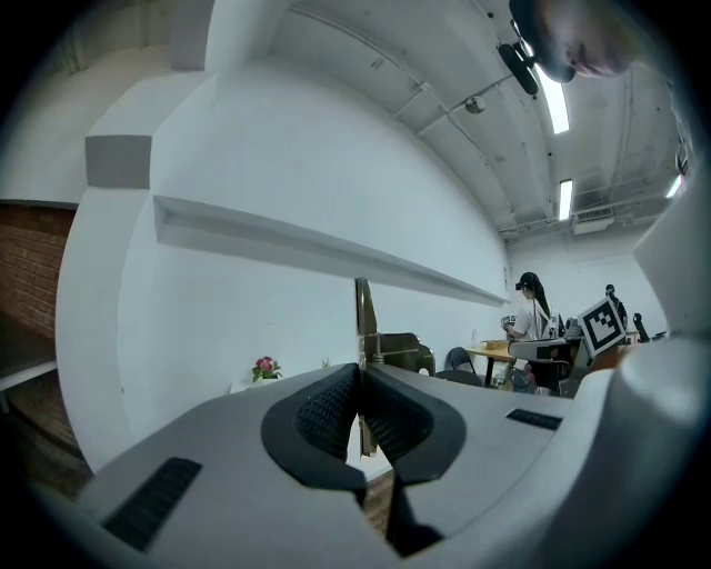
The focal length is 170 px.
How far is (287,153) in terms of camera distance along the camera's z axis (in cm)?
71.3

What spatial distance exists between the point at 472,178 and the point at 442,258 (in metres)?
1.925

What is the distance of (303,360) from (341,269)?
0.565 meters

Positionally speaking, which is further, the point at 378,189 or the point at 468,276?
the point at 468,276

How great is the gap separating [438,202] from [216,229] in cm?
185.1

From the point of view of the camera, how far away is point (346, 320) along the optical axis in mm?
997

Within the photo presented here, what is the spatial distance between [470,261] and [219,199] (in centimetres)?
234.2

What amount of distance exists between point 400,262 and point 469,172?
2.239 metres

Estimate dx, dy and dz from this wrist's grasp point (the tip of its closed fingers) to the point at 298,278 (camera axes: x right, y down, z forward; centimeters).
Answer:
(-31.4, -8.1, 75.4)

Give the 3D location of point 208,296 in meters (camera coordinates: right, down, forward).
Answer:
(-0.672, 0.057, 0.620)

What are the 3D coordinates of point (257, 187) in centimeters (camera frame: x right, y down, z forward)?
(-44.0, -43.1, 62.6)

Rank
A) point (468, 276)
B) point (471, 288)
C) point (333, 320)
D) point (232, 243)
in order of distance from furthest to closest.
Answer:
point (471, 288)
point (468, 276)
point (333, 320)
point (232, 243)

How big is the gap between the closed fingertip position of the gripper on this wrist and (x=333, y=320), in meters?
0.868

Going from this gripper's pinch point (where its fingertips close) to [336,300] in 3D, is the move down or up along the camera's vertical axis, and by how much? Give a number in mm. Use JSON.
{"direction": "down", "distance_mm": 47}

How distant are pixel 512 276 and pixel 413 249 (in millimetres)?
4696

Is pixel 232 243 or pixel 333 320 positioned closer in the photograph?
pixel 232 243

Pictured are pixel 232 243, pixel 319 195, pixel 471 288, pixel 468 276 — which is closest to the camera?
pixel 232 243

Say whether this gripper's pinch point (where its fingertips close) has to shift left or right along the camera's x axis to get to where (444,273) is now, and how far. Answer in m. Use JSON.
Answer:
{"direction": "right", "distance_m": 0.788}

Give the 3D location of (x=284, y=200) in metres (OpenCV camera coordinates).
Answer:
(-0.327, -0.384, 0.695)

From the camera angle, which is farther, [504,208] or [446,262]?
[504,208]

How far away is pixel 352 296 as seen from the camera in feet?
3.406

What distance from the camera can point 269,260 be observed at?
79.0cm

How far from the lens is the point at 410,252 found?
114.0 cm

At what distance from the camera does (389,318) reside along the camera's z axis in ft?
3.908

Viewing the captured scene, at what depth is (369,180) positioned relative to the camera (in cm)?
100.9

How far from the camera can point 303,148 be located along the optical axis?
76.9 centimetres

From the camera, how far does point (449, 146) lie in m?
1.641
